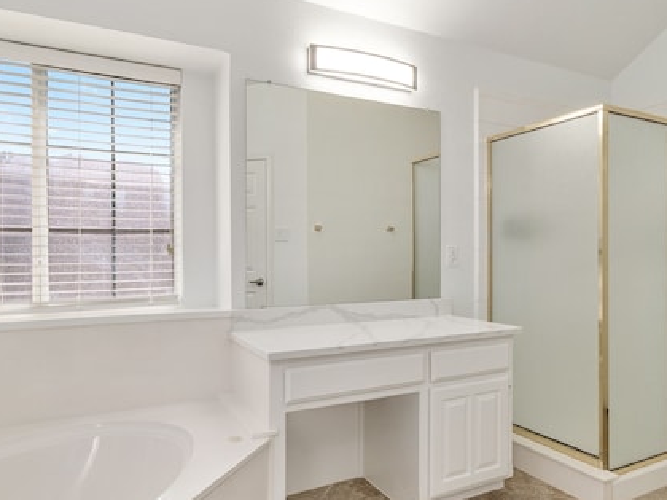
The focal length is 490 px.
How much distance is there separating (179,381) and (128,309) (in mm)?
404

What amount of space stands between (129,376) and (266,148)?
3.62 ft

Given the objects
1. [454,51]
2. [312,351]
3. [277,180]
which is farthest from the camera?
[454,51]

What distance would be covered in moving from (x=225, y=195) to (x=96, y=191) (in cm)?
56

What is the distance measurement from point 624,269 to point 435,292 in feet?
2.97

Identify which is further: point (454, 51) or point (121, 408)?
point (454, 51)

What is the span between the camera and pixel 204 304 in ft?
7.72

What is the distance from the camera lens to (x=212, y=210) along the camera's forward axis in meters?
2.36

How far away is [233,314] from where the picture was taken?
2171 mm

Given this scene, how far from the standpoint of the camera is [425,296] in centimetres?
256

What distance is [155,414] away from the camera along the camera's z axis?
6.45 ft

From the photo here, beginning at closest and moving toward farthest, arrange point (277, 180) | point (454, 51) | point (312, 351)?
point (312, 351)
point (277, 180)
point (454, 51)

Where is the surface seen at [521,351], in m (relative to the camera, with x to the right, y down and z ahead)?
(1.01, 0.54, 2.57)

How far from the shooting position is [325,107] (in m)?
2.30

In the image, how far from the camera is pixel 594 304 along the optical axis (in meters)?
2.16

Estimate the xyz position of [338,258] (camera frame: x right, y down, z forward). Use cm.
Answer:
(3, 4, 234)

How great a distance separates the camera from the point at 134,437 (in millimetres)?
1844

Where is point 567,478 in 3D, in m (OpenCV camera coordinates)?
(1.08, 1.05, 2.20)

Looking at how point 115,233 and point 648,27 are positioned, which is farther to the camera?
point 648,27

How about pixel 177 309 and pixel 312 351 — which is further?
pixel 177 309

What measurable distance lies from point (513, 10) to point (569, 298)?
5.02 feet

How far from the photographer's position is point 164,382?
209cm

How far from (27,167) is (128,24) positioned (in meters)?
0.72
